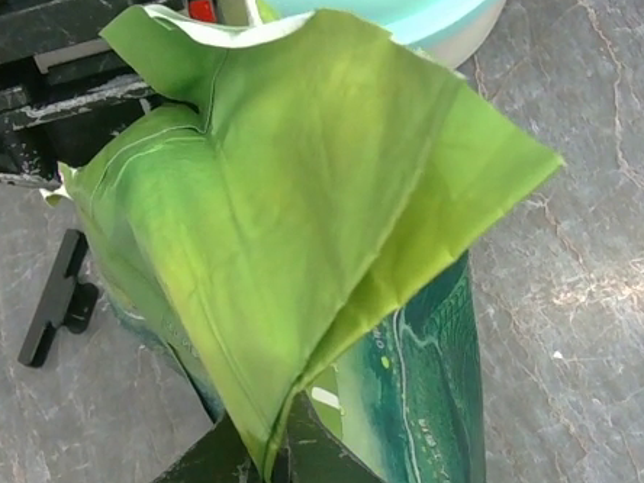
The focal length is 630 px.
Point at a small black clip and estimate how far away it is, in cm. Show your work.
Pixel: (71, 298)
Edge pixels: (43, 295), (92, 313)
Apparent span = √((92 − 43)² + (313 − 295)²) = 52 px
Real span ≈ 3.7 cm
Depth = focal length × real span ÷ apparent span = 630 × 3.7 ÷ 52 = 44.8 cm
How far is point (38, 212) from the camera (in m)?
0.469
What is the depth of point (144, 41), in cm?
14.2
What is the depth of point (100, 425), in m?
0.413
